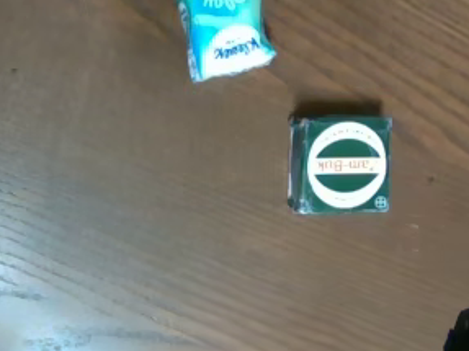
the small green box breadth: 0.067 meters.
